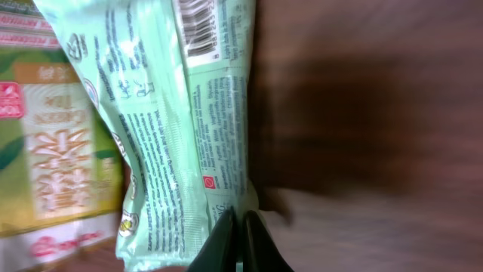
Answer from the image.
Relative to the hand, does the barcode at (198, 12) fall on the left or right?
left
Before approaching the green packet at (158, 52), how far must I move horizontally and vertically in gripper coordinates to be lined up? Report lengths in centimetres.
3.2 to the left / 6.1 up
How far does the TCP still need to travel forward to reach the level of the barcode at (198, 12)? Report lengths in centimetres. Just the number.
2.5
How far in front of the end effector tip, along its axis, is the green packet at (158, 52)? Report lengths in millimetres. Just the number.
28
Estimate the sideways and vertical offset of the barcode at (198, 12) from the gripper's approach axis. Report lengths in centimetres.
1.4 to the left / 7.5 up
